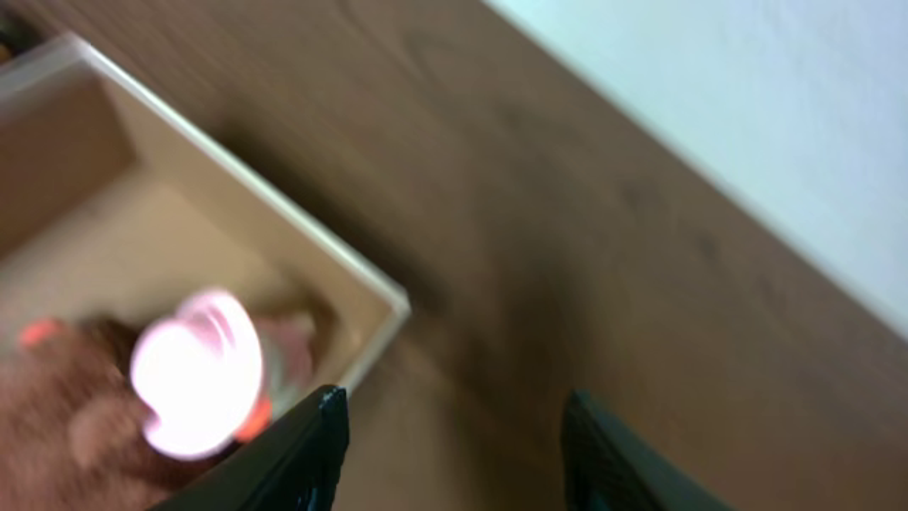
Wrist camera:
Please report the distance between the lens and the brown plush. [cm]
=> Roughly 16.2 cm.
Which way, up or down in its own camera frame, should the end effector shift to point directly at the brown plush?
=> Down.
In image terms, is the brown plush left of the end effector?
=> Yes.
